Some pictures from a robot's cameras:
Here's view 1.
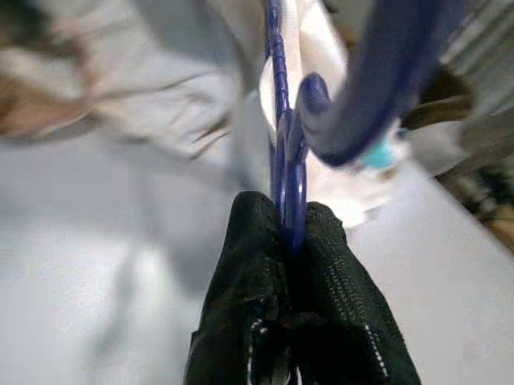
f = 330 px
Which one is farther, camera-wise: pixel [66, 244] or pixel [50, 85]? pixel [50, 85]
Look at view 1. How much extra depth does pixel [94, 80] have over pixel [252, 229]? 15 cm
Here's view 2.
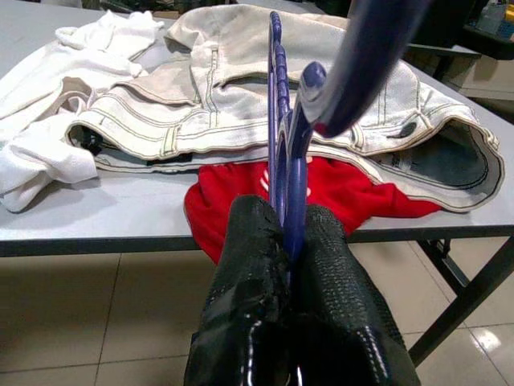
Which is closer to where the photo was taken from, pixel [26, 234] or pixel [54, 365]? pixel [26, 234]
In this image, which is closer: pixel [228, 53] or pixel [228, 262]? pixel [228, 262]
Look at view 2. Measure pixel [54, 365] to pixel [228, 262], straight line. 97 cm
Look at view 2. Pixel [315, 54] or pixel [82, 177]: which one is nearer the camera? pixel [82, 177]
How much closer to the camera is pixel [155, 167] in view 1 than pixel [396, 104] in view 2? 9 cm
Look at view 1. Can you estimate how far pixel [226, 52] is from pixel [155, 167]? 10 cm
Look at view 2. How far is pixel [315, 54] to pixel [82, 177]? 27 cm
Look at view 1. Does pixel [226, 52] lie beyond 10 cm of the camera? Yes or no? yes
